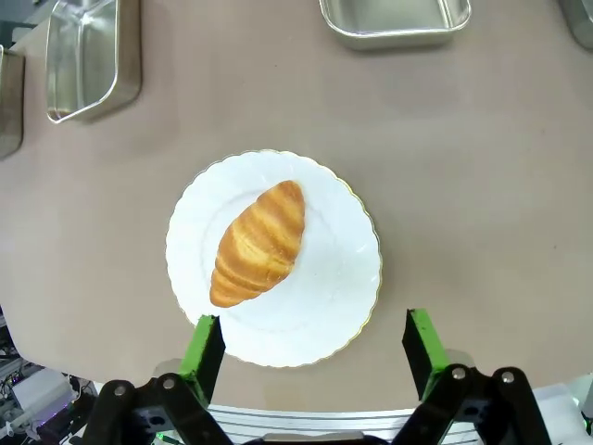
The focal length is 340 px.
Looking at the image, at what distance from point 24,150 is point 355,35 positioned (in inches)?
19.76

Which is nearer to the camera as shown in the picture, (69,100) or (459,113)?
(459,113)

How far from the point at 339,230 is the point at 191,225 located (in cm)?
15.1

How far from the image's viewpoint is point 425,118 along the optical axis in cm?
28.0

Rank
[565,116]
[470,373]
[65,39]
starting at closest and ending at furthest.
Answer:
[470,373] → [565,116] → [65,39]

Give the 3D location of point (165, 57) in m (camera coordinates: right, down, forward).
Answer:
(-0.147, -0.193, 0.320)

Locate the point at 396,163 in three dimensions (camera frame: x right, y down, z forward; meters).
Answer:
(0.091, -0.061, 0.294)

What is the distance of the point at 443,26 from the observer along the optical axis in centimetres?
25.6

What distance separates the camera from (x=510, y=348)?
29.8cm

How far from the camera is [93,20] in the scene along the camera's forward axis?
32.6cm

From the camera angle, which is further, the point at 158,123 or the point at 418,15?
the point at 158,123

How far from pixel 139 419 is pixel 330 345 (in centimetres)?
26.1

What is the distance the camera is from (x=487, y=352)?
0.304 meters

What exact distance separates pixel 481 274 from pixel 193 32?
0.392 meters

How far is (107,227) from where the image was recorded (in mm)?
375

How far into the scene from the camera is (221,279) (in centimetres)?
31.2

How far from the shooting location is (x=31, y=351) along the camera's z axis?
478 millimetres

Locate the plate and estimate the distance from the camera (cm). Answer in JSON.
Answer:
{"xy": [343, 306], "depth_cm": 31.7}
